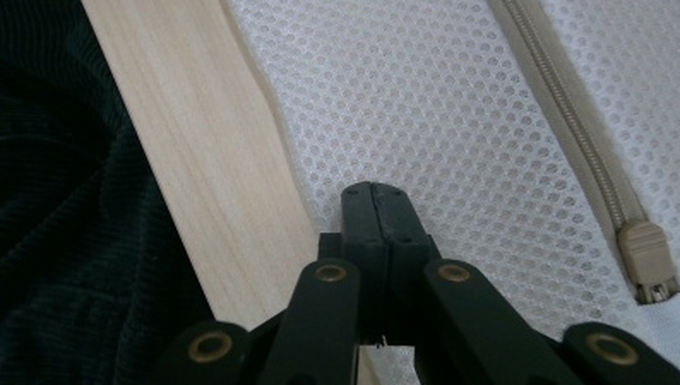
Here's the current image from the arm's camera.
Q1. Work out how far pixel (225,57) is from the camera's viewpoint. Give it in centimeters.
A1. 12.2 centimeters

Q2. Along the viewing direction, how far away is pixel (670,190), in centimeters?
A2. 10.7 centimeters

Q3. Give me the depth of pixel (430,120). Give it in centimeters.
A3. 11.5 centimeters

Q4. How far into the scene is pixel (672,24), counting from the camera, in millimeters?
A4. 111 millimeters

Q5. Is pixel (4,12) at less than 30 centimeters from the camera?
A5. Yes

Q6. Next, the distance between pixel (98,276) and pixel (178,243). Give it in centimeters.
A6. 4.2 centimeters

